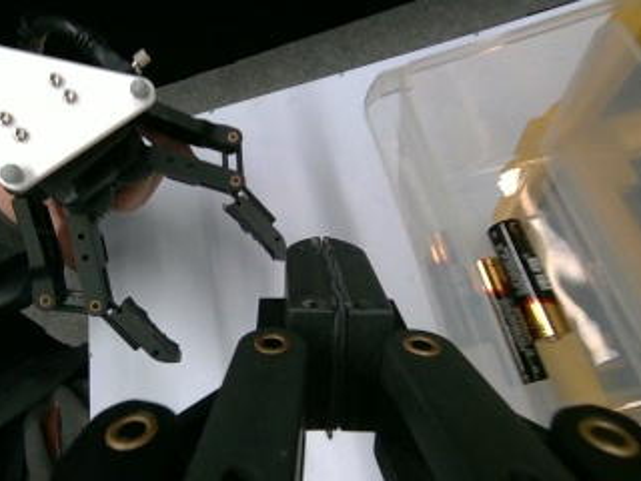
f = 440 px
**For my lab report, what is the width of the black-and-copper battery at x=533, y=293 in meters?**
0.013

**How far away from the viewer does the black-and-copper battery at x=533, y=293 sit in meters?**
0.166

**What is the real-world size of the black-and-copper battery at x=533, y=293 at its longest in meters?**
0.050

